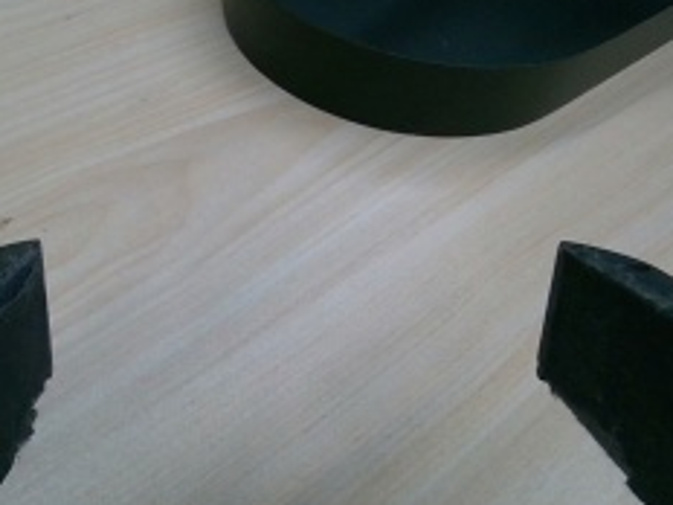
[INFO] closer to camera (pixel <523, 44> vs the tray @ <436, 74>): the tray @ <436, 74>
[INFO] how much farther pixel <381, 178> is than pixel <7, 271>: 13.6 cm
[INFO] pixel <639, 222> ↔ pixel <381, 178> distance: 8.6 cm
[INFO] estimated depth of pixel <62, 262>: 17.4 cm
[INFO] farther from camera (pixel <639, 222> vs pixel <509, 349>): pixel <639, 222>
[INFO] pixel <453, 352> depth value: 18.2 cm
